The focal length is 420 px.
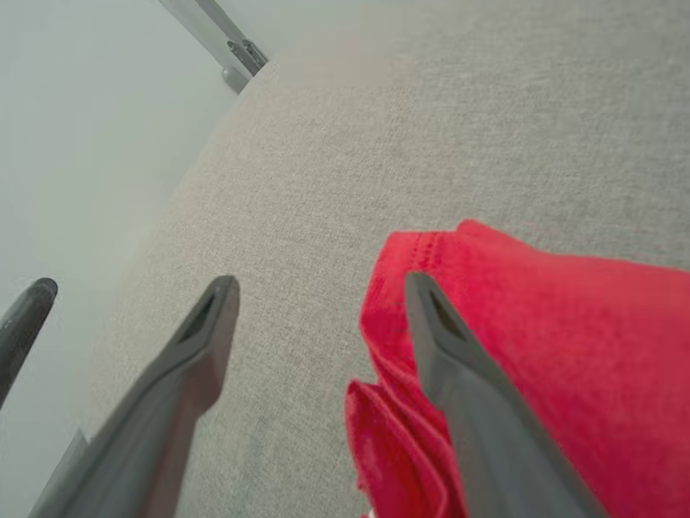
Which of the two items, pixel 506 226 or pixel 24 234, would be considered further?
pixel 24 234

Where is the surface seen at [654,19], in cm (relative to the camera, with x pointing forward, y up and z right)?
(21.3, 11.9, 15.3)

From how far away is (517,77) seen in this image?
0.240m

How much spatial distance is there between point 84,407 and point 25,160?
0.413 meters

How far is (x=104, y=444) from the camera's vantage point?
0.201 ft

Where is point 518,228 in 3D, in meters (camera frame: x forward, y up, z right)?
(0.190, 0.013, 0.075)

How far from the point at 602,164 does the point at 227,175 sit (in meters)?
0.288

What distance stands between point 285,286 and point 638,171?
0.179 meters

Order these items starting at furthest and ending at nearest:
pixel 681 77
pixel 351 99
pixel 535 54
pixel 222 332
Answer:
pixel 351 99
pixel 535 54
pixel 681 77
pixel 222 332

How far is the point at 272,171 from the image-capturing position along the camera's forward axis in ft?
1.080

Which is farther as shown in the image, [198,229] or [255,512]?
[198,229]

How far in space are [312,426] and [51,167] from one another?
58.7 cm

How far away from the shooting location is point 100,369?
0.336m

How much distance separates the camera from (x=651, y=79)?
0.639 ft

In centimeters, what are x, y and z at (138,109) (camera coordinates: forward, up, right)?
(63.7, 24.0, -33.2)

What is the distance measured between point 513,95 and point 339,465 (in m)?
0.207

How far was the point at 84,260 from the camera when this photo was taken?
604 mm

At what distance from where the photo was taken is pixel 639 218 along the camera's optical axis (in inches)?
6.54

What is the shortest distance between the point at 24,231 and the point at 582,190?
663 millimetres

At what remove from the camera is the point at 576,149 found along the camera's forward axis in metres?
0.196

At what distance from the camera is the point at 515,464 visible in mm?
66

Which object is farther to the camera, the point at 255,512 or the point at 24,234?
the point at 24,234

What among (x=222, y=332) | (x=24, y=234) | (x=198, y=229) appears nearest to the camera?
(x=222, y=332)
